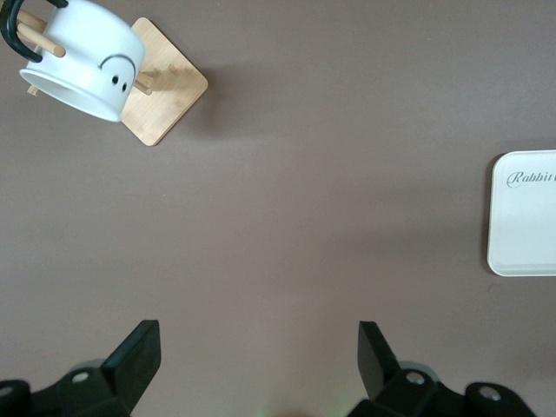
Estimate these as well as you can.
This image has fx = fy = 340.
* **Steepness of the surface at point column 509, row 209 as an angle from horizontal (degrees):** 1
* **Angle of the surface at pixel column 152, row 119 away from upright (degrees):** 90
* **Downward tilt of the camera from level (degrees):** 80
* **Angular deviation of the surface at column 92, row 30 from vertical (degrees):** 60
